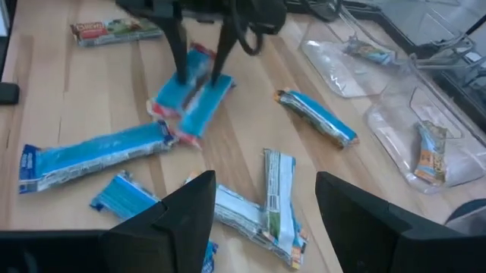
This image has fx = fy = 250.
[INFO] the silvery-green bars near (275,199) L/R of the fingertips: right
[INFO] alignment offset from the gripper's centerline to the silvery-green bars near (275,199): right: 1.9 cm; down: 8.1 cm
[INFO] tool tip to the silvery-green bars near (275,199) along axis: 10.4 cm
